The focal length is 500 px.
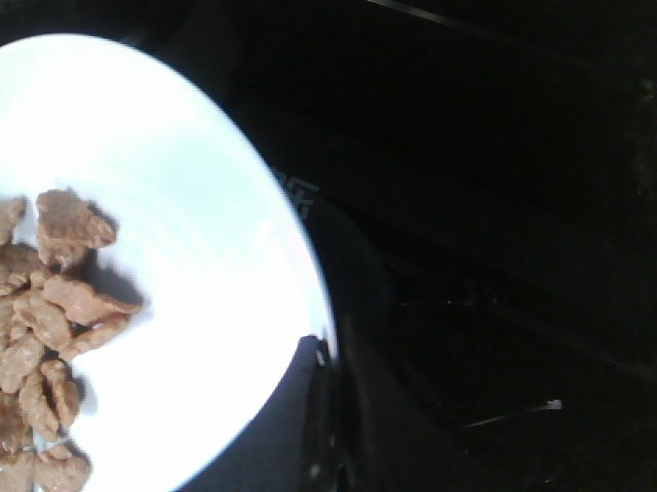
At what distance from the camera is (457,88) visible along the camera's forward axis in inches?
7.81

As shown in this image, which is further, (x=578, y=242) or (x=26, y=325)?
(x=578, y=242)

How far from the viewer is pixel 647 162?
0.598ft

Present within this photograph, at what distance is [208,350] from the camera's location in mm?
143

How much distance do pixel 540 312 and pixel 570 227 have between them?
0.03 m

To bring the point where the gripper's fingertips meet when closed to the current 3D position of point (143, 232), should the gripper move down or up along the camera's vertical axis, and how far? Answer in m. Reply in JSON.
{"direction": "up", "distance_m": 0.033}

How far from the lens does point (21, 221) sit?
0.544 ft

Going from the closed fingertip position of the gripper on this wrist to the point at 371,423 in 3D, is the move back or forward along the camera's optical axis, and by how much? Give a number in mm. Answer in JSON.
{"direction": "back", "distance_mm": 40}

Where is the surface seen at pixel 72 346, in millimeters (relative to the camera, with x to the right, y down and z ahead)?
(-78, 35, 157)

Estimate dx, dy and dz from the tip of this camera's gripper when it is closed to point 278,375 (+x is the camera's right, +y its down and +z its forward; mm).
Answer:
(-15, 4, 13)

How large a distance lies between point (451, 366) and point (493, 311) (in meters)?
0.03

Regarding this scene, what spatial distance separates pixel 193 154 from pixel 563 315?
5.55 inches

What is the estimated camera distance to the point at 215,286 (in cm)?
14.0

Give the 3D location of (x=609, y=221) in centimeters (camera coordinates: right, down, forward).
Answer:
(10.3, -0.4, 18.5)

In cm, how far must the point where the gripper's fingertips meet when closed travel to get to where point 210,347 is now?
4.4

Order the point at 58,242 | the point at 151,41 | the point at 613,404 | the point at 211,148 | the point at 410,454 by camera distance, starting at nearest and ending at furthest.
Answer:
the point at 410,454 → the point at 211,148 → the point at 58,242 → the point at 613,404 → the point at 151,41

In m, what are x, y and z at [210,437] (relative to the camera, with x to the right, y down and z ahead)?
(-0.032, 0.057, 0.143)

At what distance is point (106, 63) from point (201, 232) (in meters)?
0.05

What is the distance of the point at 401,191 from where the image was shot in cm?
19.9

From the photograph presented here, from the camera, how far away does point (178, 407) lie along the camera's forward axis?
0.15 metres

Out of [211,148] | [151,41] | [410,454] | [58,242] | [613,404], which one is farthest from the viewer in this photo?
[151,41]

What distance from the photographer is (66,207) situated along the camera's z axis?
157mm

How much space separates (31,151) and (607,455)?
0.21 metres

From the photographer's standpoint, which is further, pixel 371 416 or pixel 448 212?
pixel 448 212

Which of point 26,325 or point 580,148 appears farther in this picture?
point 580,148

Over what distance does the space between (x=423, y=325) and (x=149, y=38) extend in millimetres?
169

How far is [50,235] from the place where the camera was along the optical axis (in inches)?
6.12
